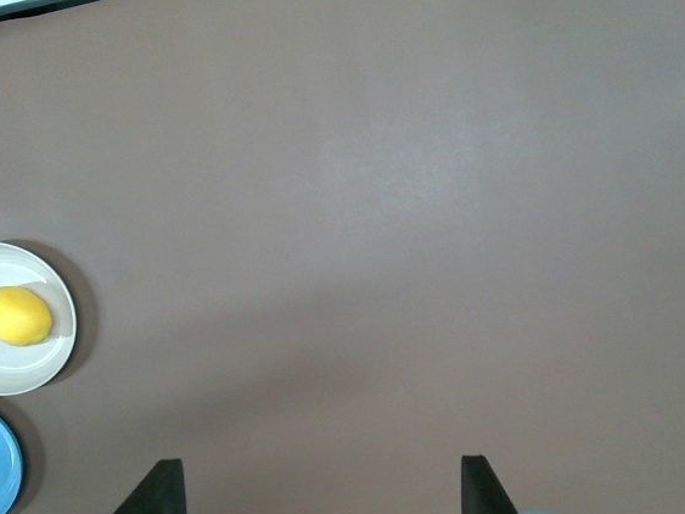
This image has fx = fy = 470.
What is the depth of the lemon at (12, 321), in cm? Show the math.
Actual size ≈ 6.6 cm
Edge pixels: (3, 341), (28, 290)
Size in the image = √((28 − 3)² + (341 − 290)²) = 57 px
Distance from the camera = focal length × actual size / size in the image = 470 × 6.6 / 57 = 54.4 cm
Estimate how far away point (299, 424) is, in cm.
62.6
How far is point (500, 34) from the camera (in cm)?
58.0
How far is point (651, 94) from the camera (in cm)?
58.8
